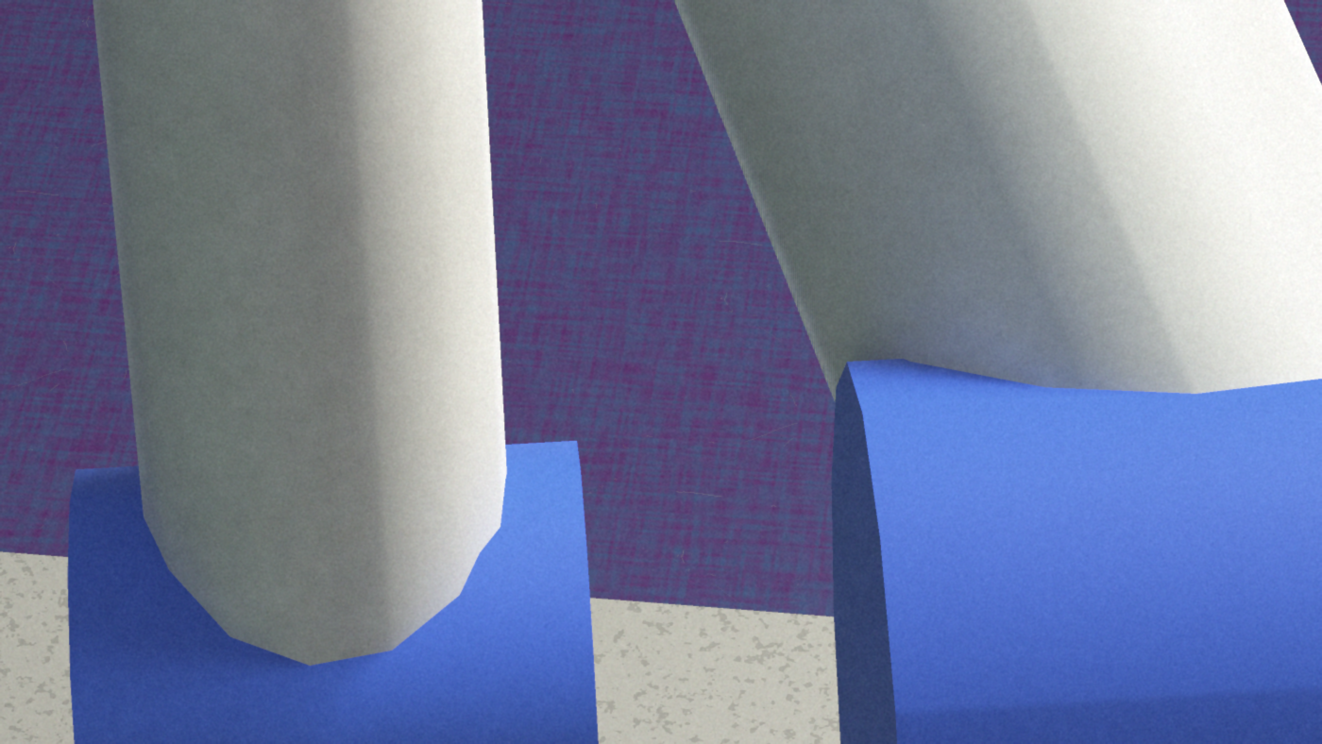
camera-to-pixel [791, 306] distance: 231.1 centimetres
pixel [33, 184] z distance from camera: 238.0 centimetres
pixel [560, 742] depth from viewpoint: 86.7 centimetres
distance between pixel [1321, 616] and pixel [290, 683]: 37.9 centimetres
depth order pixel [949, 660] vs pixel [236, 195] - farther: pixel [236, 195]
